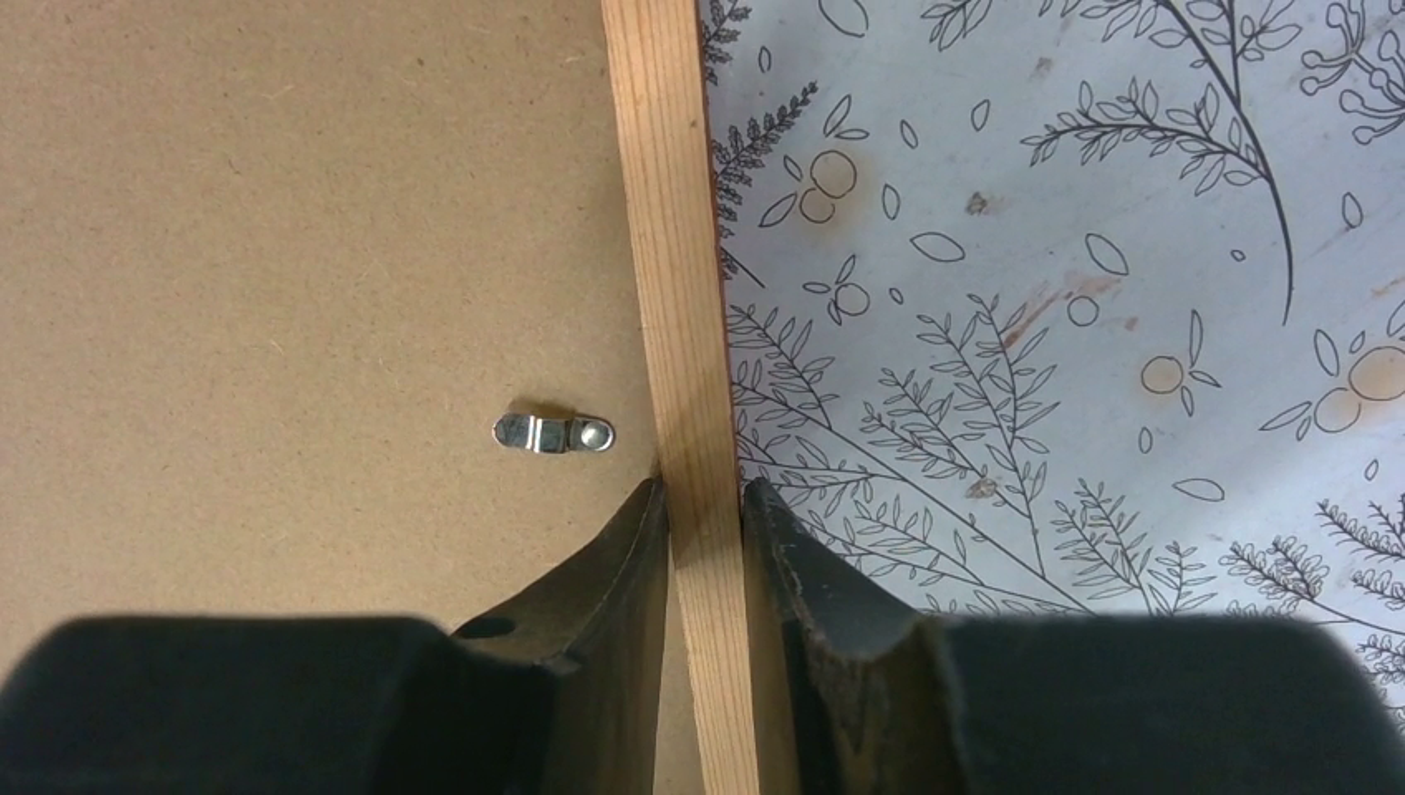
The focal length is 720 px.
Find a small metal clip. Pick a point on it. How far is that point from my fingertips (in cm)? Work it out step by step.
Where the fingertips would meet: pixel (705, 494), depth ~ 14.9 cm
Small metal clip: pixel (524, 431), depth ~ 14.6 cm
Ahead = object depth - fingertip depth = 14.6 - 14.9 = -0.3 cm
Right of the fingertips ~ -3.7 cm
Down from the fingertips ~ -1.3 cm
Distance = sqrt(ahead**2 + right**2 + down**2) = sqrt((-0.3)**2 + (-3.7)**2 + (-1.3)**2) = 3.9 cm
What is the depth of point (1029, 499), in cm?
15.6
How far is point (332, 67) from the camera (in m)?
0.123
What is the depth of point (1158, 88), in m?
0.124
